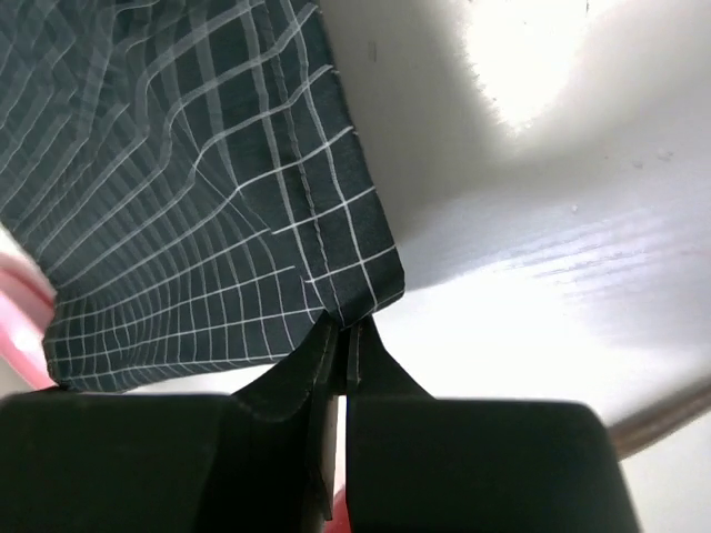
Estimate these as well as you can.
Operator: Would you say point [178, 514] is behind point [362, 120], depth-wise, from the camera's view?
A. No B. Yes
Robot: A
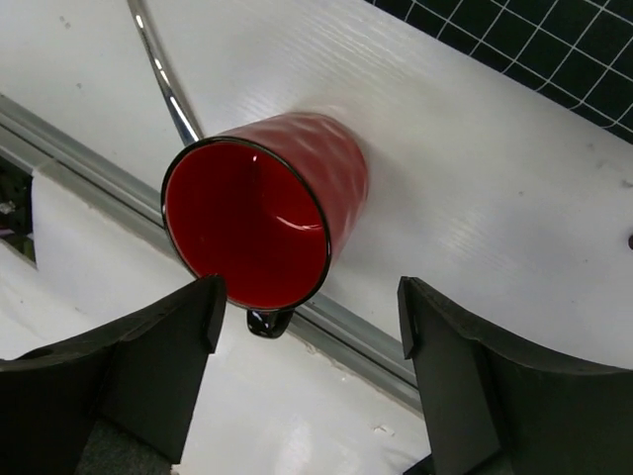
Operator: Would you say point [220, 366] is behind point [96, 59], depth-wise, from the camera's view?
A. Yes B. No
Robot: A
